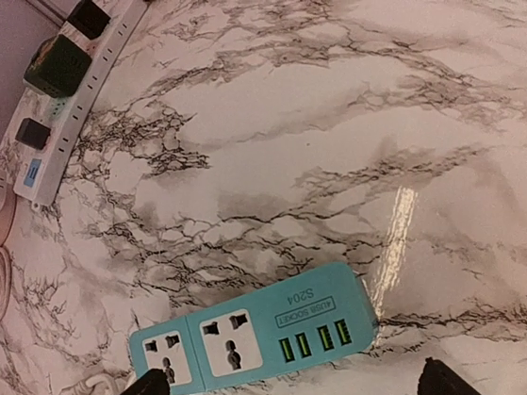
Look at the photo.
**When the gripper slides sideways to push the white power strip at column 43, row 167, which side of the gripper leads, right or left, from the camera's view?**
Left

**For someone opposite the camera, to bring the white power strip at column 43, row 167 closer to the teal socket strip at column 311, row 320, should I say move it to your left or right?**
Left

